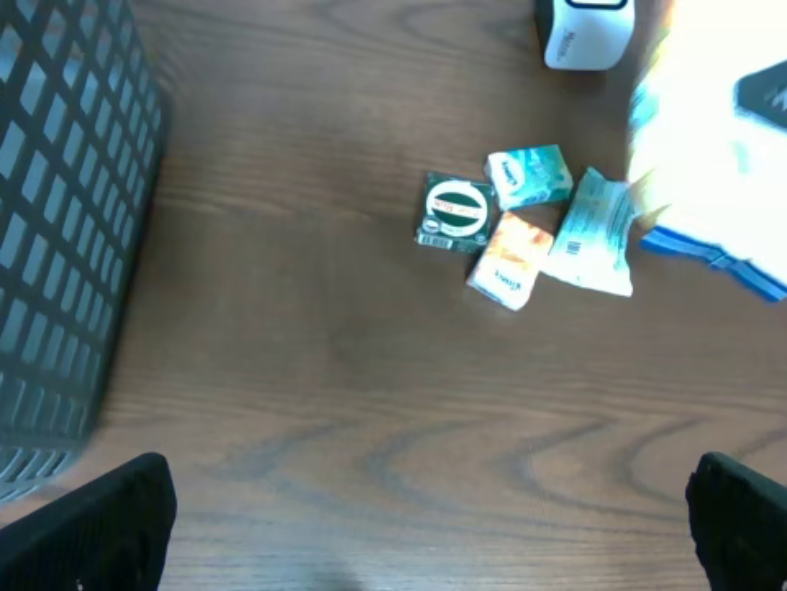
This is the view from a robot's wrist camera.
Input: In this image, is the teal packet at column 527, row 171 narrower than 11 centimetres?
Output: Yes.
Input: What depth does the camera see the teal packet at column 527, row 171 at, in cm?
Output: 49.6
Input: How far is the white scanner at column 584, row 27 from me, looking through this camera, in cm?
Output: 53.7
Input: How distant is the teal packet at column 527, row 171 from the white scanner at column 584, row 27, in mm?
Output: 176
